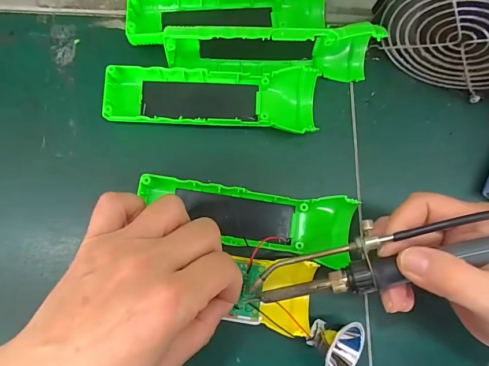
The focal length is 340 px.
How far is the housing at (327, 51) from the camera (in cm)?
25.8
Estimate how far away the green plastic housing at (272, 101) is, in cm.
26.5
